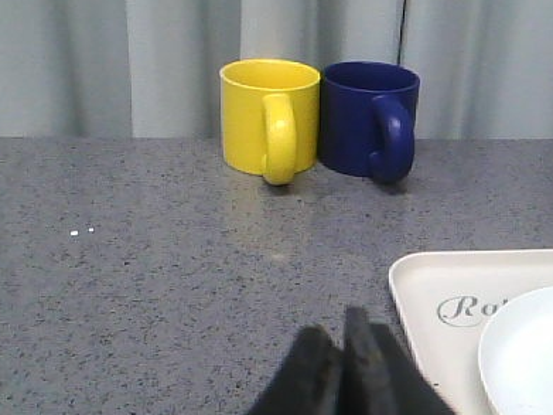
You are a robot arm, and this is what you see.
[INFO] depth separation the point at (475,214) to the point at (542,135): 145 millimeters
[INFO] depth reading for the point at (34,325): 431 millimeters
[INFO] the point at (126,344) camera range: 412 millimeters
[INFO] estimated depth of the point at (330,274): 480 millimeters
